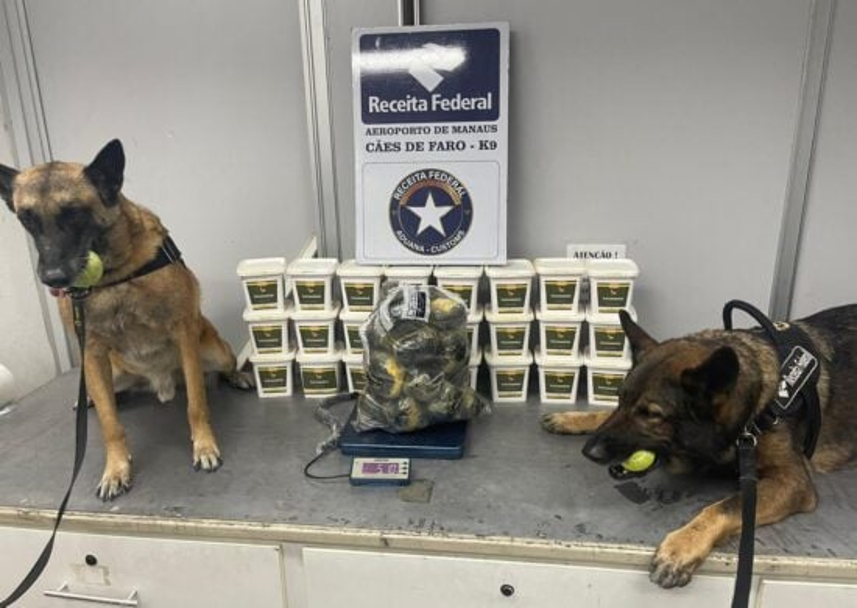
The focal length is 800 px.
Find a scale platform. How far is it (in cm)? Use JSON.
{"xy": [407, 441], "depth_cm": 180.2}
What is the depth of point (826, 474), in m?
1.719
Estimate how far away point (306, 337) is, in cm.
203.1
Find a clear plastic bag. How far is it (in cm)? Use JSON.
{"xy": [416, 362], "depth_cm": 179.6}
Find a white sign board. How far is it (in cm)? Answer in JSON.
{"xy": [430, 142], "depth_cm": 200.0}
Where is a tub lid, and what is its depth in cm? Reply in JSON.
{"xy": [560, 267], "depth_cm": 194.9}
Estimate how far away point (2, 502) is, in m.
1.676
